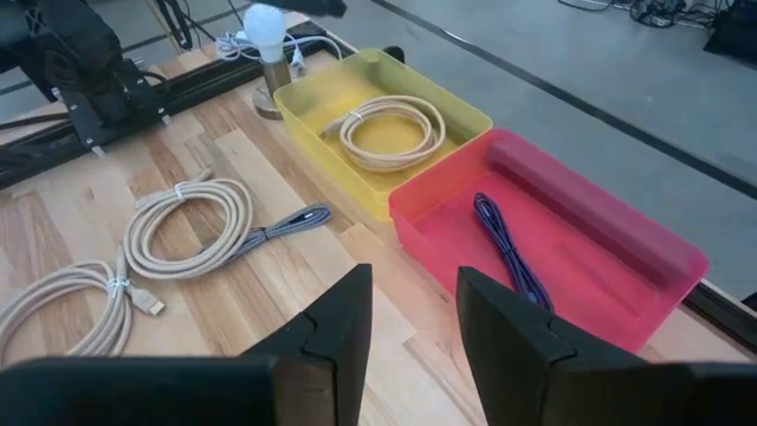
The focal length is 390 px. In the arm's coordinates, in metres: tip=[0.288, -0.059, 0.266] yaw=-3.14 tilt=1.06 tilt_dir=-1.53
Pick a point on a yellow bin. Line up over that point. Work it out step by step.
Yellow bin: at (467, 116)
Spot straight below the gripper: below the image
Error right in the image ≈ 0.086 m
Error up in the image ≈ 0.366 m
Image right, in the arm's axes = (cos(yaw), sin(yaw)) = (cos(-3.14), sin(-3.14)) = (-1.000, -0.002)
Image up, in the arm's axes = (-sin(yaw), cos(yaw)) = (0.002, -1.000)
Move = error right × image right + error up × image up = 0.086 × (-1.000, -0.002) + 0.366 × (0.002, -1.000) = (-0.085, -0.366) m
Goal = tip + move = (0.288, -0.059) + (-0.085, -0.366) = (0.203, -0.425) m
Length of the move = √((-0.085)² + (-0.366)²) = 0.376 m
Lined up already (within 0.02 m)? 0.376 ≥ 0.02, so no
